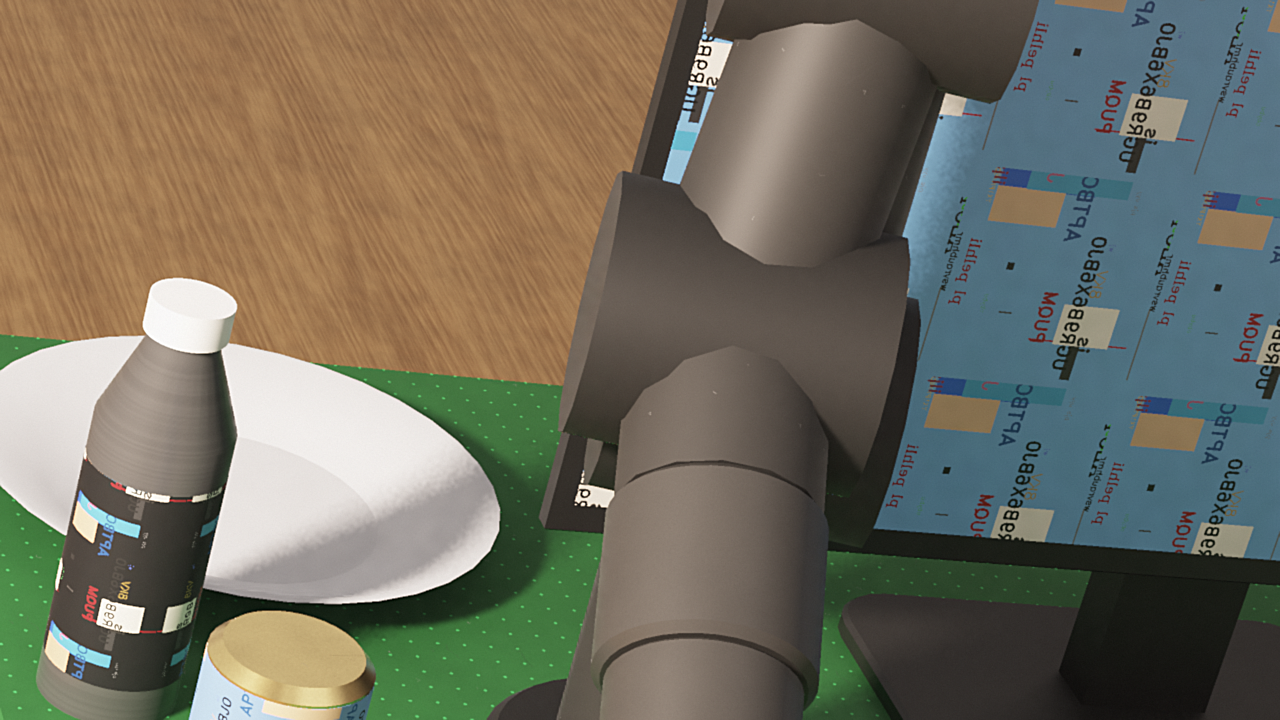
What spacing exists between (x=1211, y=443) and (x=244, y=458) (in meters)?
0.384

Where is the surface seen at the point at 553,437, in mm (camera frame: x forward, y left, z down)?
(1804, 36, 33)

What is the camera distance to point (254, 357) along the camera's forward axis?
1.753m

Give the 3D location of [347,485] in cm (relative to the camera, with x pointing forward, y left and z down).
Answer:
(171.0, 11.7, 5.0)

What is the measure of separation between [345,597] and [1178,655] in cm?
33.6

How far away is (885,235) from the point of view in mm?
1383

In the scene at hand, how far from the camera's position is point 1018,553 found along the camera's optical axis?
1.627 meters

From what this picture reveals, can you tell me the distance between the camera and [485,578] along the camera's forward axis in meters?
1.677

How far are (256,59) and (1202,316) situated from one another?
2498mm

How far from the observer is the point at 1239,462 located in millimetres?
1636

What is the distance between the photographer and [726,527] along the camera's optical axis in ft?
4.290

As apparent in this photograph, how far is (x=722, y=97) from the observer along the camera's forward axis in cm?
137.0

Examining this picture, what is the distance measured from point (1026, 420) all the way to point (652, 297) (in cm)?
29.3

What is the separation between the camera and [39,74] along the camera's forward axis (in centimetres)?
385.7

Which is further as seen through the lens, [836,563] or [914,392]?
[836,563]

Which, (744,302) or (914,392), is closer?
(744,302)

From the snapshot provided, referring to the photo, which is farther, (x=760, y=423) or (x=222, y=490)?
(x=222, y=490)
